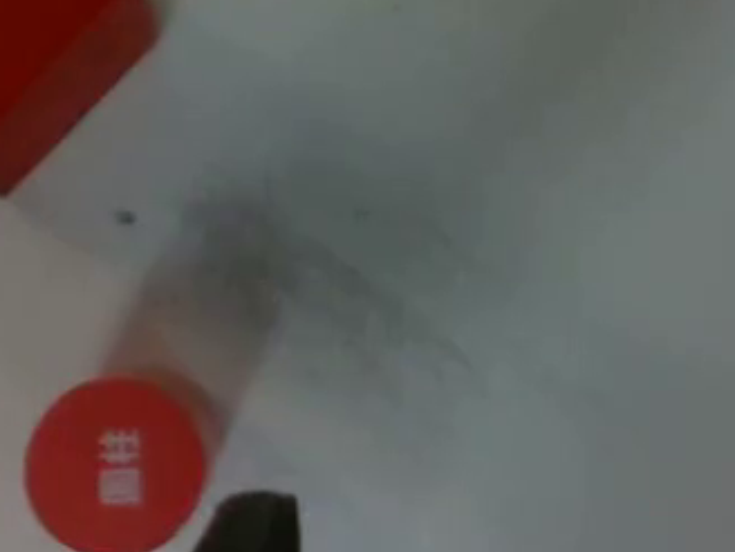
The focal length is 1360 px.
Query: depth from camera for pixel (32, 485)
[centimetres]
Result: Its depth is about 21.1 centimetres.
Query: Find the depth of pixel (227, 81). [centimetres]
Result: Estimated at 28.2 centimetres.
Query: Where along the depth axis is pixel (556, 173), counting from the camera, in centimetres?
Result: About 28.8 centimetres from the camera.
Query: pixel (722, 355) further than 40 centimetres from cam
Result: no
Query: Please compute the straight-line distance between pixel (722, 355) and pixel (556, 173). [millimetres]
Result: It's about 51 millimetres.
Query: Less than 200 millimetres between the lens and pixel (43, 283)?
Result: no
